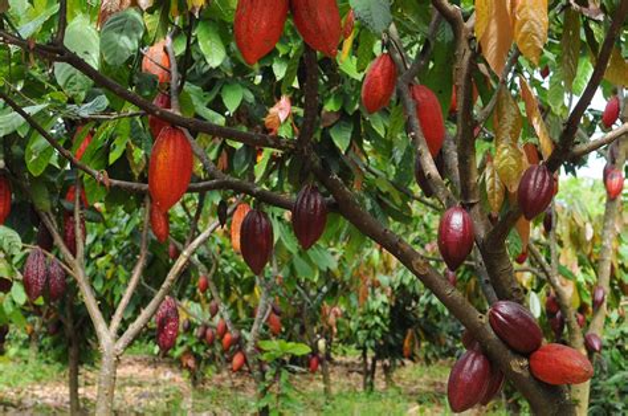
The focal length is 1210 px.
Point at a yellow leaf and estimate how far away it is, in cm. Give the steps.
Position in the image: (535, 118)
Opposite edges: (520, 76), (549, 156)
Size in pixels = √((549 − 520)² + (156 − 76)²) = 85 px
True size ≈ 18.3 cm
Distance = focal length × true size ÷ size in pixels = 1210 × 18.3 ÷ 85 = 260.5 cm
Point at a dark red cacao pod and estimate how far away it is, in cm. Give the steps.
Position in the image: (170, 168)
Opposite edges: (163, 211), (175, 127)
Size in pixels = √((175 − 163)² + (211 − 127)²) = 85 px
True size ≈ 18.8 cm
Distance = focal length × true size ÷ size in pixels = 1210 × 18.8 ÷ 85 = 267.6 cm
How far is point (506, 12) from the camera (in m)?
2.085
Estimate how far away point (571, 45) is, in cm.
254.0
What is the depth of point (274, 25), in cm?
217.1
